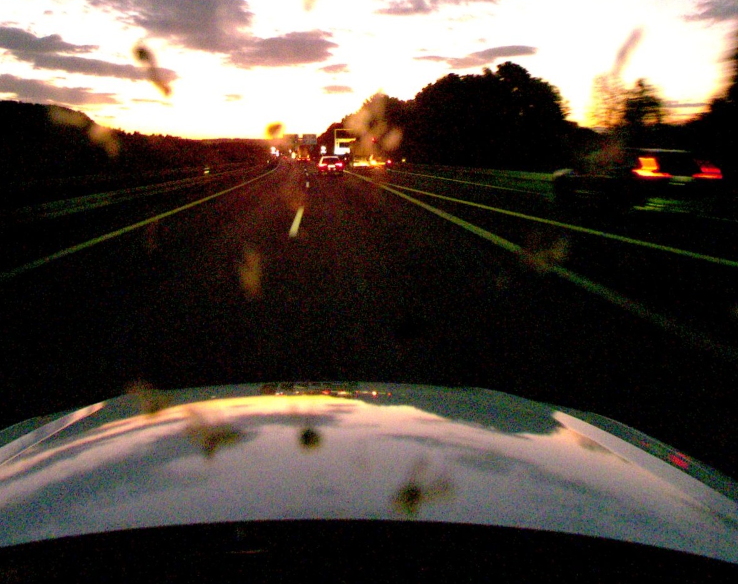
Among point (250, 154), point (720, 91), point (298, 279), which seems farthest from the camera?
point (250, 154)

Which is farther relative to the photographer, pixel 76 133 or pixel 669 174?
pixel 76 133

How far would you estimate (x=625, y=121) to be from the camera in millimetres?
35635

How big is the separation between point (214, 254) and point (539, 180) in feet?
71.1

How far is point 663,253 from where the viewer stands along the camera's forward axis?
9335mm

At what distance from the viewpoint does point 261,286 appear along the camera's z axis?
7179 mm

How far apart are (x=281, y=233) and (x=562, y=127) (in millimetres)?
63500

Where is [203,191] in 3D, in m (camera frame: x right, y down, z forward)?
(-7.13, -4.10, 25.54)

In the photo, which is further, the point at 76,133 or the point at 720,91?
the point at 720,91

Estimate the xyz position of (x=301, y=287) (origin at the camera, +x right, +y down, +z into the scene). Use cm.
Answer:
(-79, -4, 714)

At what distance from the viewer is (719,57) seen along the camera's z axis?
24.2 metres

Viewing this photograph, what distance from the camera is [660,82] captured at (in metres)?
34.9

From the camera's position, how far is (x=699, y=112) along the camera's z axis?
28.3m

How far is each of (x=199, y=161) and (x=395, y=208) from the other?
13.2 m

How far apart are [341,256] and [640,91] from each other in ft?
106

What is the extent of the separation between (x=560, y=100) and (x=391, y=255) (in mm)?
74597

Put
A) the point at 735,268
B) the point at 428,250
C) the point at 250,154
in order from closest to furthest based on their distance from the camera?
1. the point at 735,268
2. the point at 428,250
3. the point at 250,154

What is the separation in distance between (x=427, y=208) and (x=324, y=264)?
9035mm

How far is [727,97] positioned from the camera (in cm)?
2424

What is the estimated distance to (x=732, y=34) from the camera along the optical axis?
76.3ft

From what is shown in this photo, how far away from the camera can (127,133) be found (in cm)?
1924

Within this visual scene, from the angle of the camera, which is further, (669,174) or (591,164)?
(591,164)

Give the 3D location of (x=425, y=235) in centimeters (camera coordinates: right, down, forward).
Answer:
(105, -103, 1153)
